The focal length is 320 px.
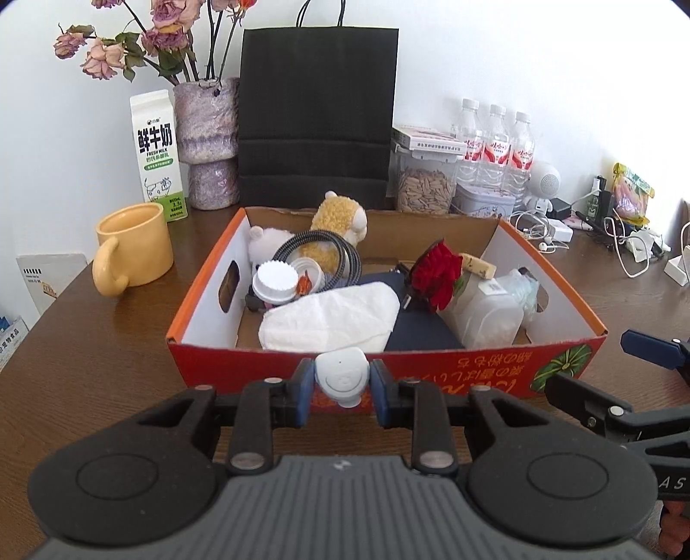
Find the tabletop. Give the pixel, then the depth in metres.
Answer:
(107, 344), 0.259 metres

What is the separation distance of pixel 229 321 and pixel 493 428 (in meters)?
0.245

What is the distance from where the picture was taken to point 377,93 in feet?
1.436

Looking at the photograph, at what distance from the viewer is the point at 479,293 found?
0.799 feet

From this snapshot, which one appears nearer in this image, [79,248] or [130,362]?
[130,362]

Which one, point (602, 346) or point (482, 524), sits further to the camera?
point (602, 346)

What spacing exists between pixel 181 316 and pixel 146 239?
0.193m

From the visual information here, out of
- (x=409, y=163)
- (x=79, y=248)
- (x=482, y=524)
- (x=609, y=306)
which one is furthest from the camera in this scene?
(x=79, y=248)

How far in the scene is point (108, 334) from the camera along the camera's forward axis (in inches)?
10.61

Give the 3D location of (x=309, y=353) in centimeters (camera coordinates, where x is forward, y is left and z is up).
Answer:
(17.6, 1.9, -3.6)

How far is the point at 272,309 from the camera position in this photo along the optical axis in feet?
0.862

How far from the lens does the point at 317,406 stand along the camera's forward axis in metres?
0.214

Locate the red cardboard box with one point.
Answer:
[432, 374]

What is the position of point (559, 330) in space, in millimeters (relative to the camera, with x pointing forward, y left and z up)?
(254, -204, -40)

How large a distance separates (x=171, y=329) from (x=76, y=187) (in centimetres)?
78.0

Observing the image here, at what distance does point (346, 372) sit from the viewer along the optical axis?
13.4cm

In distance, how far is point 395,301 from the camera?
0.855 feet

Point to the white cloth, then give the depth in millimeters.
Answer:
[332,321], 253 millimeters

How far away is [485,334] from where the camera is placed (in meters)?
0.238

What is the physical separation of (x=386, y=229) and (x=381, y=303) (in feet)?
0.501
